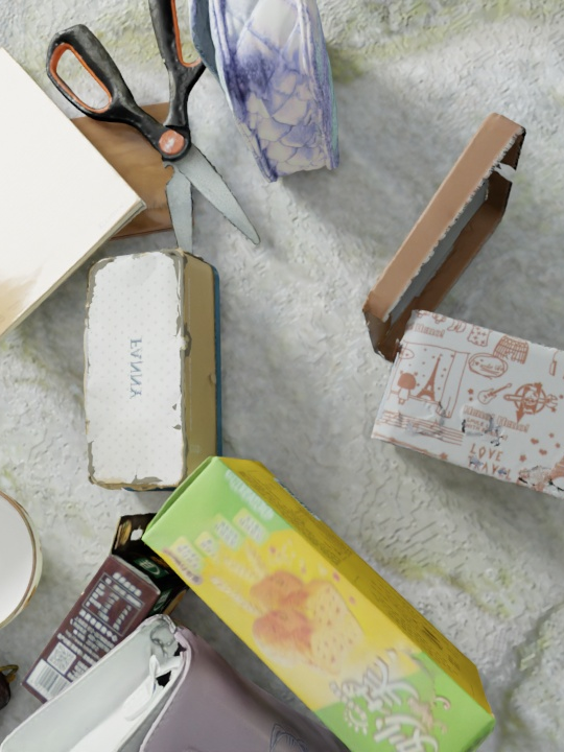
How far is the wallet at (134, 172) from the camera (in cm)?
74.2
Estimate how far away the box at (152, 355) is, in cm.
68.4
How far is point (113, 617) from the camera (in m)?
0.625
